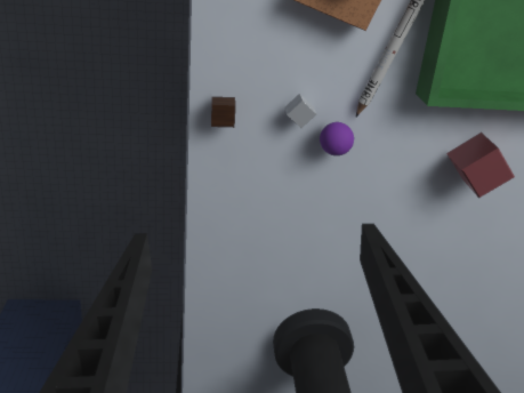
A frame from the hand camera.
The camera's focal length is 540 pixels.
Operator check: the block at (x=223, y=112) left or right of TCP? left
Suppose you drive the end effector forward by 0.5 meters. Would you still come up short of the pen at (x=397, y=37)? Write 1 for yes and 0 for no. 0
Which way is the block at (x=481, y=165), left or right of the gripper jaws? right
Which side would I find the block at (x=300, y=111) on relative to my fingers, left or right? right
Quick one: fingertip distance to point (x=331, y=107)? 0.326 meters
